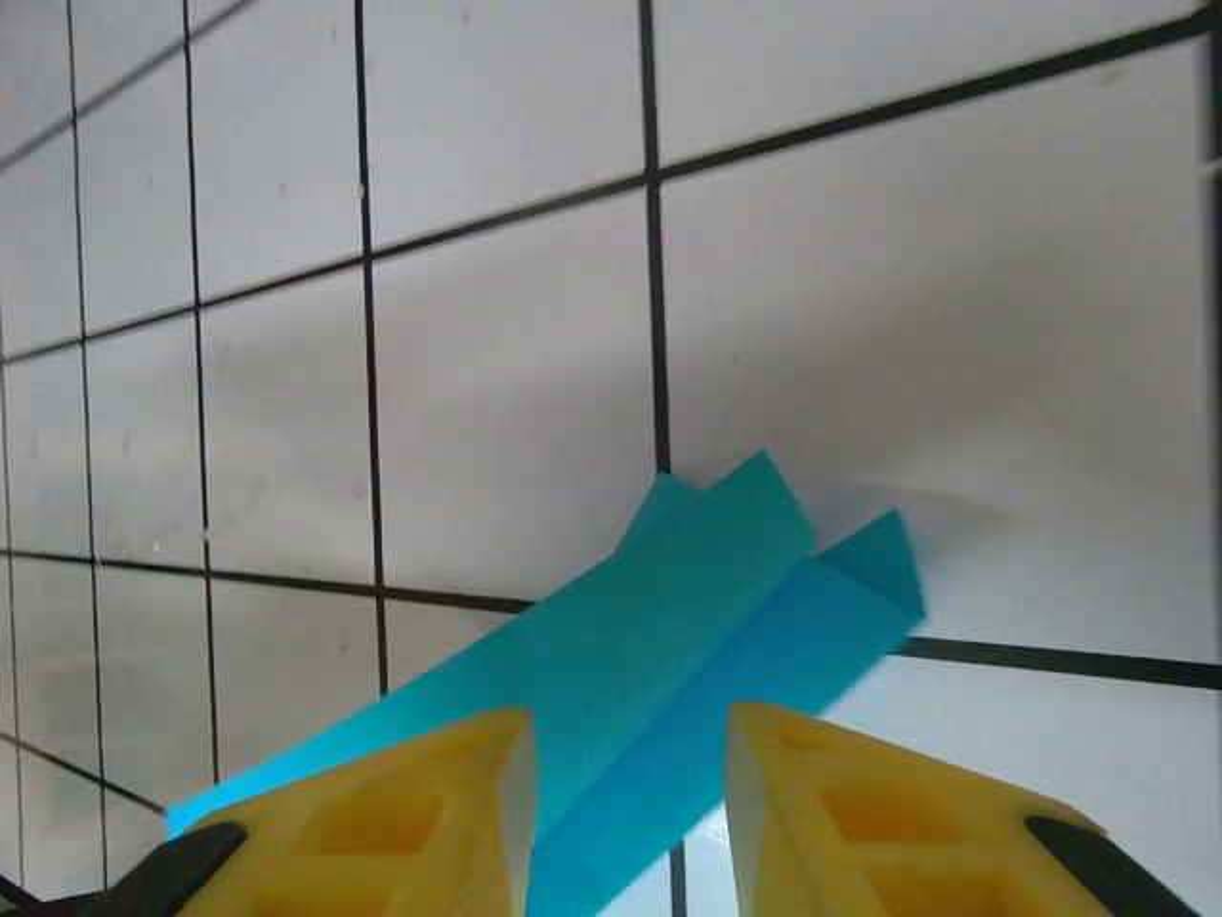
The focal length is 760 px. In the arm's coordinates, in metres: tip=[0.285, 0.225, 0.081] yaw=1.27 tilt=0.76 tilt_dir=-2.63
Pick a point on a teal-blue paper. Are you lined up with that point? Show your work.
Teal-blue paper: pixel (846, 606)
Where the gripper would land if it went straight down: (800, 657)
Offset right in the image ≈ 0.007 m
Offset up in the image ≈ 0.010 m
Image right, in the arm's axes = (cos(yaw), sin(yaw)) = (cos(1.27), sin(1.27)) = (0.296, 0.955)
Image up, in the arm's axes = (-sin(yaw), cos(yaw)) = (-0.955, 0.296)
Move = offset right × image right + offset up × image up = 0.007 × (0.296, 0.955) + 0.010 × (-0.955, 0.296) = (-0.007, 0.010) m
Goal = tip + move = (0.285, 0.225) + (-0.007, 0.010) = (0.278, 0.235) m
Length of the move = √((-0.007)² + 0.010²) = 0.012 m
Lined up (within 0.02 m)? 0.012 < 0.02, so yes
